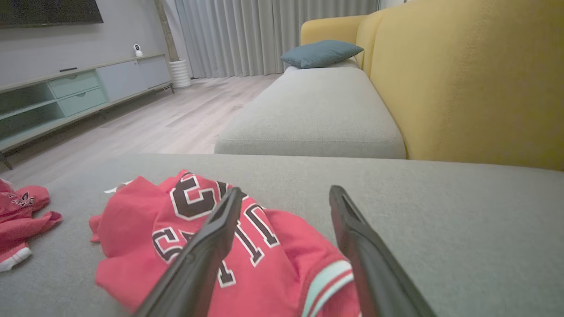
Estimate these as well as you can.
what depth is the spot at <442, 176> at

Maybe 341 mm.

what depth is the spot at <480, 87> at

Maybe 393 mm.

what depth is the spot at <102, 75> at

Maybe 2002 mm.

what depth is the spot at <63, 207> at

Maybe 362 mm.

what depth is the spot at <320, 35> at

Maybe 2436 mm.

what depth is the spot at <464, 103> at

Maybe 420 mm.

